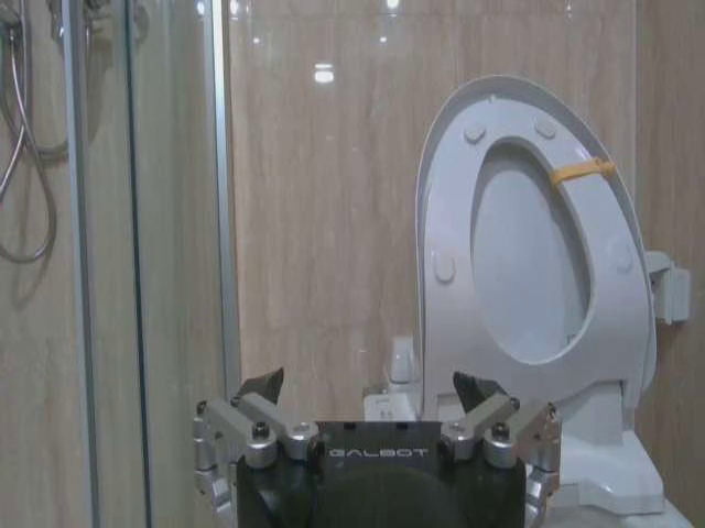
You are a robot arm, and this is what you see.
The scene depth at the surface at 584,468 is 54.1 cm.
The actual distance between the surface at 112,227 and the surface at 659,46 is close to 123.3 cm.
Depth comparison of the surface at 112,227 and the surface at 25,319: the farther is the surface at 25,319.
